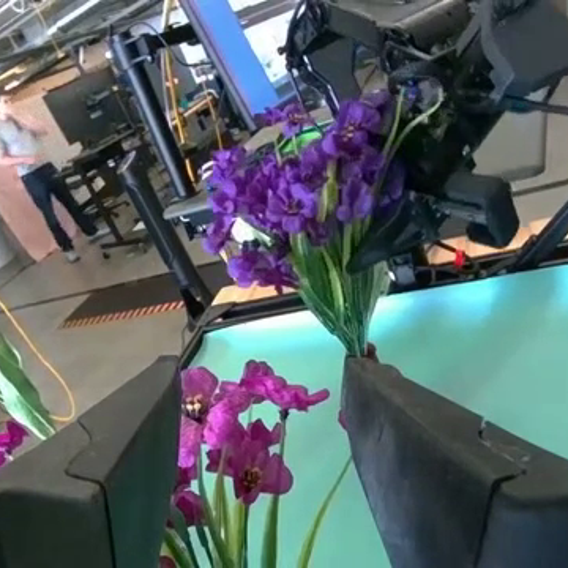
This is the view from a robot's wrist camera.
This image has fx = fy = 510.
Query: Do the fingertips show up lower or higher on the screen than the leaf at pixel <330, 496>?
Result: The fingertips are higher in the image.
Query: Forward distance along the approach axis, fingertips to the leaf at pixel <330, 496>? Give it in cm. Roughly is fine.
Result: Close to 29 centimetres.
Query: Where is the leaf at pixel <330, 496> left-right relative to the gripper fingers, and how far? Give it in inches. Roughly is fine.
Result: My estimate is 4 inches to the right.
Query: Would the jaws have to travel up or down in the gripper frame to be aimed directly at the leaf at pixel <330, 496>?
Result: Go down.
